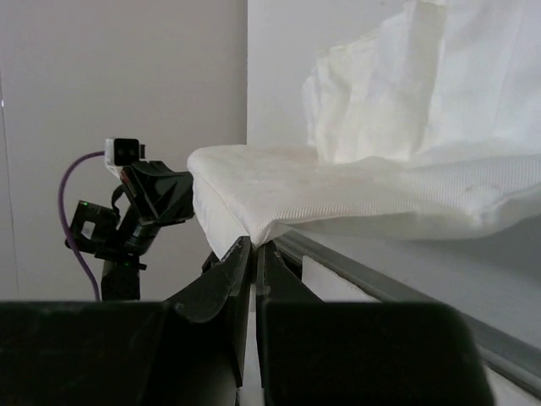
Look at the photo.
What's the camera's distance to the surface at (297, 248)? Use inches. 23.5
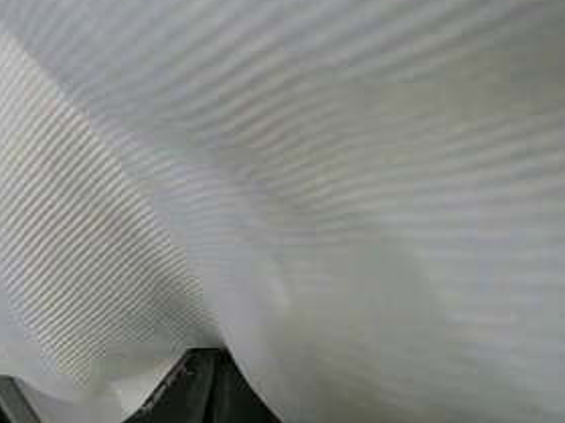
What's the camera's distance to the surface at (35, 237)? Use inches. 5.4
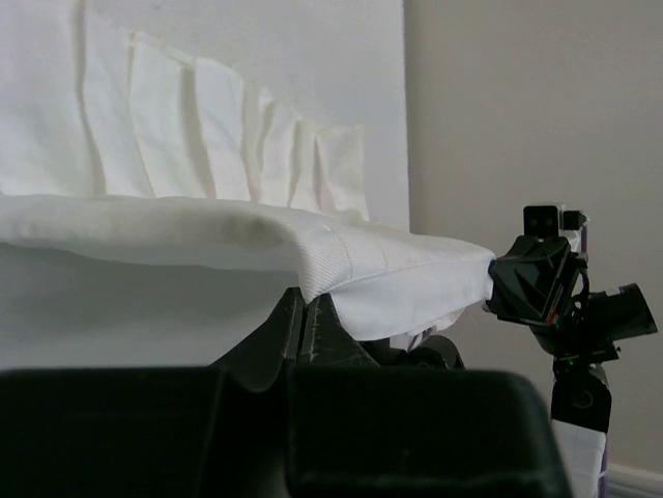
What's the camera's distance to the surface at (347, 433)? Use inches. 1.2
